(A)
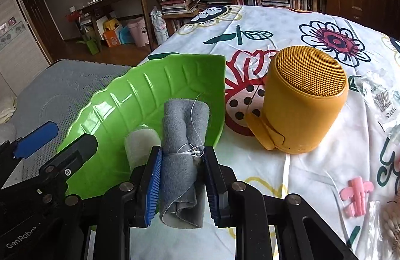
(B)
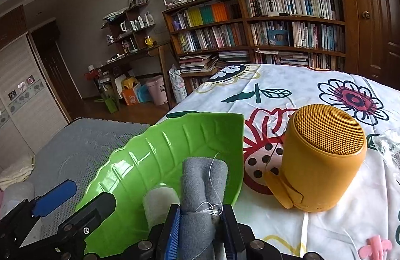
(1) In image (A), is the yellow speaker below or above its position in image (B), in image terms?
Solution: above
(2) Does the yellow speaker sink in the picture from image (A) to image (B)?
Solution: yes
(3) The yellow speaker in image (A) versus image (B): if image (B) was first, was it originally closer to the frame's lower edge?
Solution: yes
